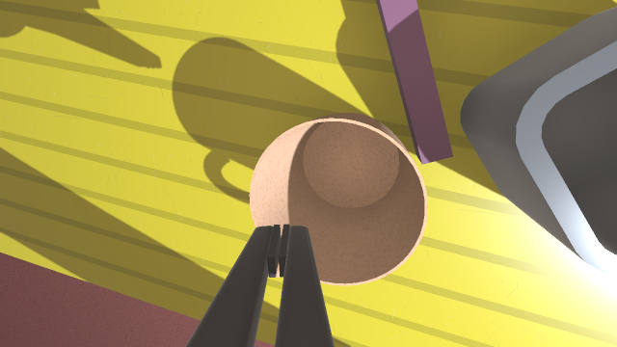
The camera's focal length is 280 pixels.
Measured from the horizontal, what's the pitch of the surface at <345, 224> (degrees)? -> Around 86°
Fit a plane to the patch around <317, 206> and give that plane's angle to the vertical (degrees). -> Around 4°
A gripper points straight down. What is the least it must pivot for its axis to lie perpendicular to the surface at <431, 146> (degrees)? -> Around 0°
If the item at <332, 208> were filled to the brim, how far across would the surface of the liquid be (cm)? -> Around 7.5 centimeters
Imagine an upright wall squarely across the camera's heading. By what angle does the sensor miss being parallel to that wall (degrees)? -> Around 70°
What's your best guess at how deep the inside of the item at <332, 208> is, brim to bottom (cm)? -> Around 8.3 centimeters
